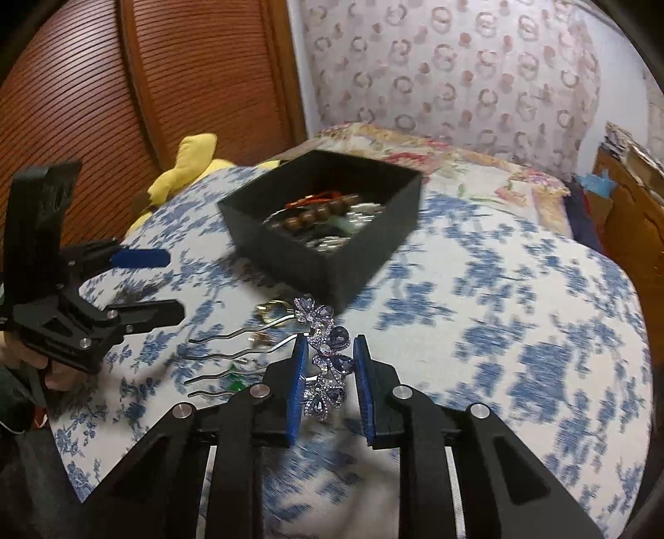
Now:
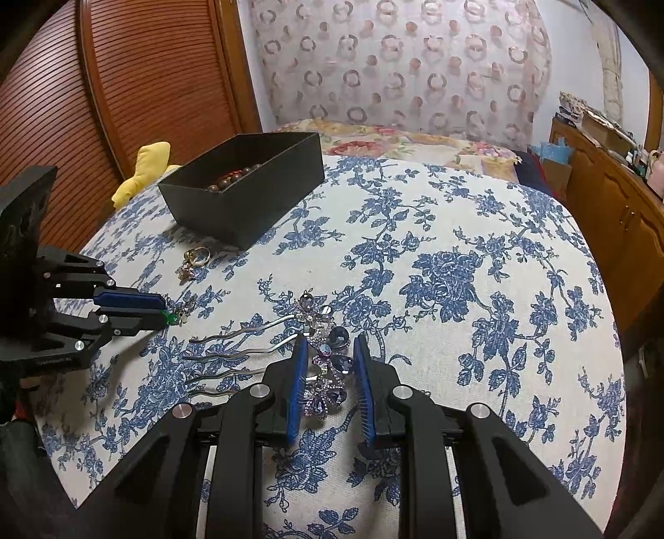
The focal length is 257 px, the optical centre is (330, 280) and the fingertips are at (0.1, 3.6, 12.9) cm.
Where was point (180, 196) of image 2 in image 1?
[242, 224]
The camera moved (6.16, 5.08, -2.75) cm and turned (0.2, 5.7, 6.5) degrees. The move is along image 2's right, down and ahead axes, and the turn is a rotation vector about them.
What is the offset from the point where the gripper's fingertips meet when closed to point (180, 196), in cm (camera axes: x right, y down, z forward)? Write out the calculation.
In image 1: (242, 224)
Lens distortion: too large to triangulate
Depth by eye: about 19.8 cm
Right of the camera: about -13.9 cm
Down from the camera: about -7.7 cm
Offset = (right, down, depth) - fingertips = (-13.9, -7.7, 19.8) - (0.1, 3.6, 12.9) = (-14.0, -11.3, 6.9) cm
Between the fingers? no
